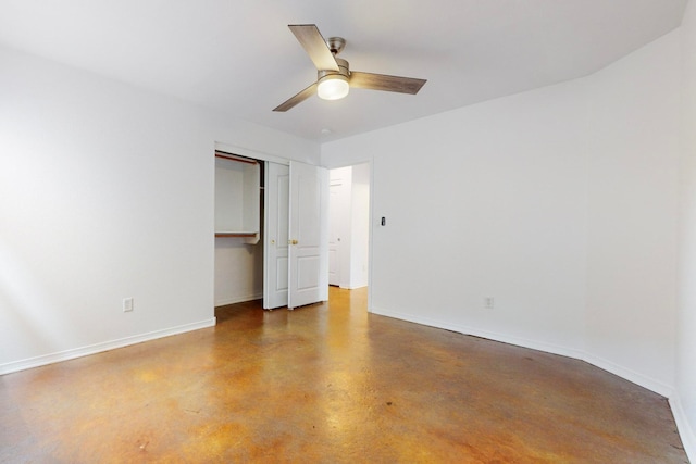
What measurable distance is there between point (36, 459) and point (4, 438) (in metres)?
0.35

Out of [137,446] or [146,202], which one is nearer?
[137,446]

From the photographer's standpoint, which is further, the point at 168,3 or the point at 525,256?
the point at 525,256

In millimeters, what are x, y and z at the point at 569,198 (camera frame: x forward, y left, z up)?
(2889, -2031, 309)

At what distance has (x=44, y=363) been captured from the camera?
2.62m

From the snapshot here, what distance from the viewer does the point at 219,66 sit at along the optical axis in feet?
8.83

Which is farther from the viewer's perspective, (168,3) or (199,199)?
(199,199)

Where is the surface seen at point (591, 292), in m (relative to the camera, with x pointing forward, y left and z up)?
(2.75, -2.13, -0.53)

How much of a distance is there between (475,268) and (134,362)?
3.40m

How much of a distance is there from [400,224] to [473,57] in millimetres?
2072

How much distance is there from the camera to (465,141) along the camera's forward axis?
3.54 meters

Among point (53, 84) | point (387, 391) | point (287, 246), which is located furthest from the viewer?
point (287, 246)

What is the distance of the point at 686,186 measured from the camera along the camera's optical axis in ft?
6.44

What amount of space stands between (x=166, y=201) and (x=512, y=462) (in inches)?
141

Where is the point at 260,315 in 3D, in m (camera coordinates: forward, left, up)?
(4.19, 1.17, -1.12)

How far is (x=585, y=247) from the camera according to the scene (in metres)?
2.80

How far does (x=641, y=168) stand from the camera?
2400 millimetres

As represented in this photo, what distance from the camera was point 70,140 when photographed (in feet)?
8.98

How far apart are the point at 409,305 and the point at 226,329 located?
2.21m

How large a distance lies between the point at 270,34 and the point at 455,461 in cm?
283

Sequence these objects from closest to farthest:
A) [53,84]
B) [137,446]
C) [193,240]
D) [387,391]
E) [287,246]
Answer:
[137,446] → [387,391] → [53,84] → [193,240] → [287,246]

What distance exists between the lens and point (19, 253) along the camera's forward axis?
251cm

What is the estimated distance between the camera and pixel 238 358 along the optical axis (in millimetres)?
2812
